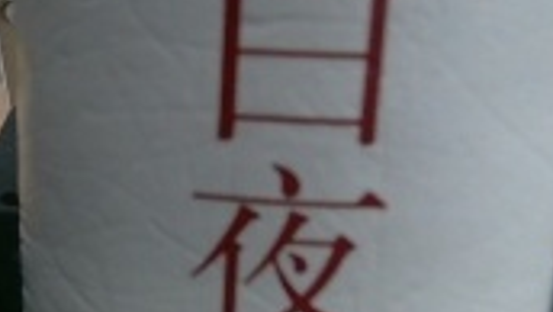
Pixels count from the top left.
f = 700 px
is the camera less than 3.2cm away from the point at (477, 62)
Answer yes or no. No.
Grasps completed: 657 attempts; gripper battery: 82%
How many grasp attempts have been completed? A total of 657 grasp attempts have been completed.
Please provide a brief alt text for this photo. A close view shows a creased white surface printed with large red Chinese characters.
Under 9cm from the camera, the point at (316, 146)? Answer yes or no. Yes.
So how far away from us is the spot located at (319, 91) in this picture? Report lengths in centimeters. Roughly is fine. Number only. 5
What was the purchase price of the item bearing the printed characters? The price of the item cannot be determined from this photo.
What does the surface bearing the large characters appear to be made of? Wrinkled paper or thin plastic
